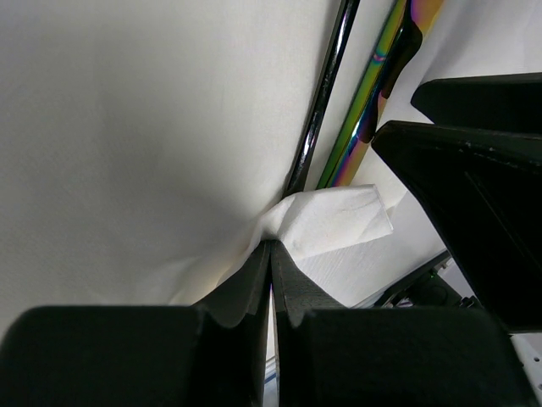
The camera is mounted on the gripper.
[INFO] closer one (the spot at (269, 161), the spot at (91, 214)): the spot at (91, 214)
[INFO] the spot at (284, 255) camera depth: 123 mm
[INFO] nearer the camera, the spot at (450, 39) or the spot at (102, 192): the spot at (102, 192)
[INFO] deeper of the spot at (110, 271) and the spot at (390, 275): the spot at (390, 275)
